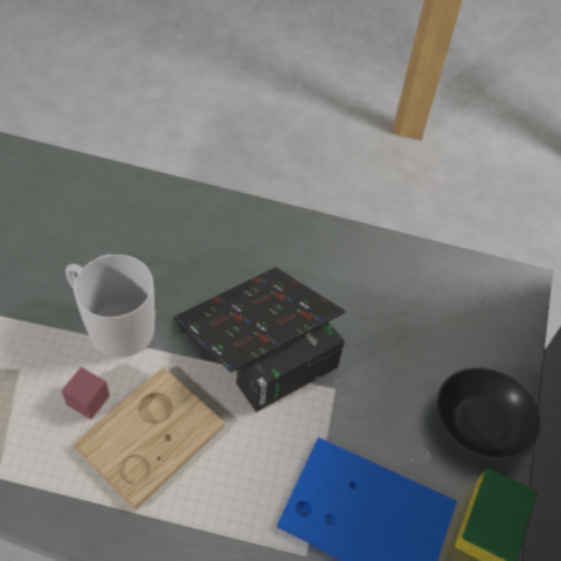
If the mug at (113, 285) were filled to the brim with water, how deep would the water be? approx. 10 cm
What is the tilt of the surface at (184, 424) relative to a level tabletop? approx. 0°
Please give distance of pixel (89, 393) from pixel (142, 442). approx. 9 cm
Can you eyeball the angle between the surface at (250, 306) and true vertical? approx. 63°
